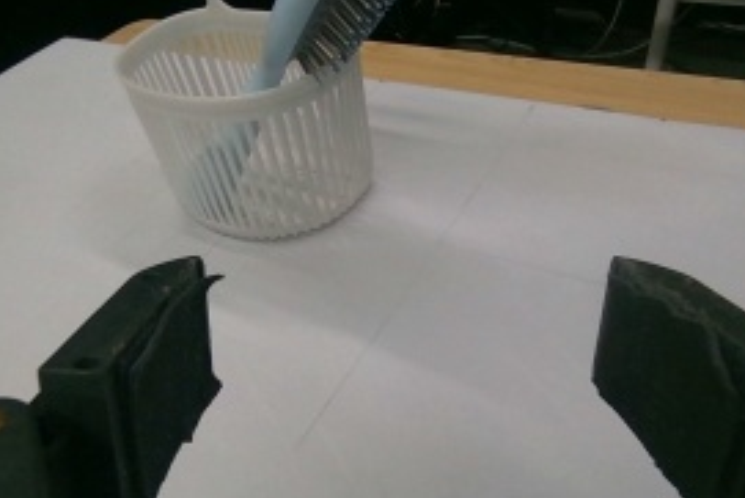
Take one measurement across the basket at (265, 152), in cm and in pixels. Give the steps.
Real size ≈ 15.9 cm
Edges: (147, 31), (354, 204)
Size in pixels = √((354 − 147)² + (204 − 31)²) = 270 px
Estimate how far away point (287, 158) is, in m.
0.296
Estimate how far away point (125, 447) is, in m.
0.071
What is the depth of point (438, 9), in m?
1.993
